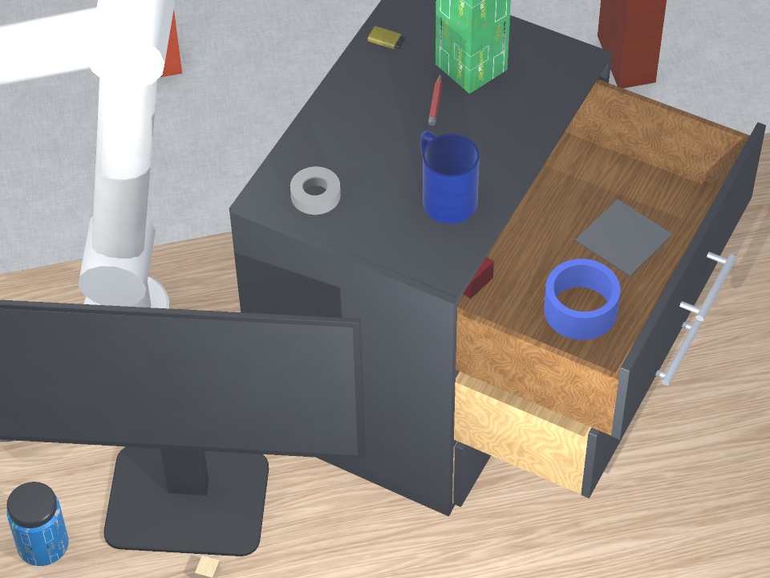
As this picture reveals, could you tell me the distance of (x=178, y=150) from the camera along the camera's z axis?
4555 mm

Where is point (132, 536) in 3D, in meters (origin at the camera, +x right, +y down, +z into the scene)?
(-0.353, 0.346, 2.967)

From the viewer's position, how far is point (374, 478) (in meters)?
3.013

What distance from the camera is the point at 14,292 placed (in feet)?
10.625

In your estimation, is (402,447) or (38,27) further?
(402,447)

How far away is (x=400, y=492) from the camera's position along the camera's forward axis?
3008mm

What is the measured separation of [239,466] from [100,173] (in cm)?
46.9

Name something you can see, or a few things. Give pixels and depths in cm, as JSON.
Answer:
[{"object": "monitor", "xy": [183, 408], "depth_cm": 281.2}, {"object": "plug", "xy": [386, 38], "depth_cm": 284.6}]

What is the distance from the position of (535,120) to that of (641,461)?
568 mm

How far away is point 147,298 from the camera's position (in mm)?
3148

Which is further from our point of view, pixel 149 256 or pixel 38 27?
pixel 149 256

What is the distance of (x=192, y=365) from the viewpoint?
273.1 centimetres

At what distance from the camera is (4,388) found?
2805 millimetres

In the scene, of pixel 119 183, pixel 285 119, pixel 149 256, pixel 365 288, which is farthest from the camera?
pixel 285 119

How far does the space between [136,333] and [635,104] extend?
0.739 m

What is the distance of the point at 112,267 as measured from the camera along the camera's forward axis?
9.899 ft

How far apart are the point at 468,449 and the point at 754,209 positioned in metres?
0.718

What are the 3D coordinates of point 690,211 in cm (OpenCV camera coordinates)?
(41.5, -10.5, 288.0)
